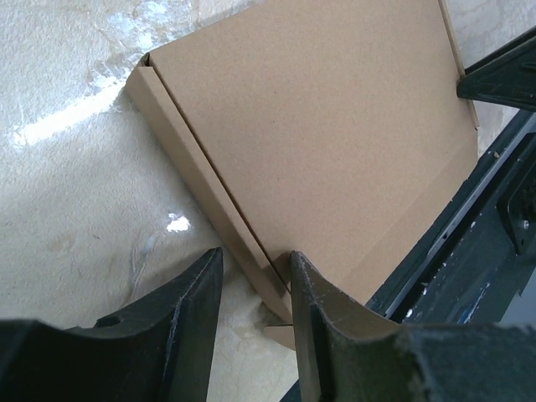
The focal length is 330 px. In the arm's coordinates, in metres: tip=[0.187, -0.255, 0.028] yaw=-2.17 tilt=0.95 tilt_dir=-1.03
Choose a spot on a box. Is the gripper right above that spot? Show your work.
Box: at (311, 121)
Going straight down, the gripper lands at: (255, 257)
Offset right in the image ≈ 0.023 m
Offset up in the image ≈ 0.062 m
Image right, in the arm's axes = (cos(yaw), sin(yaw)) = (cos(-2.17), sin(-2.17)) = (-0.564, -0.826)
Image up, in the arm's axes = (-sin(yaw), cos(yaw)) = (0.826, -0.564)
Move = offset right × image right + offset up × image up = 0.023 × (-0.564, -0.826) + 0.062 × (0.826, -0.564) = (0.038, -0.054) m
Goal = tip + move = (0.187, -0.255) + (0.038, -0.054) = (0.225, -0.309) m
Distance to move = √(0.038² + (-0.054)²) = 0.066 m
Lined up (within 0.02 m)? 0.066 ≥ 0.02, so no
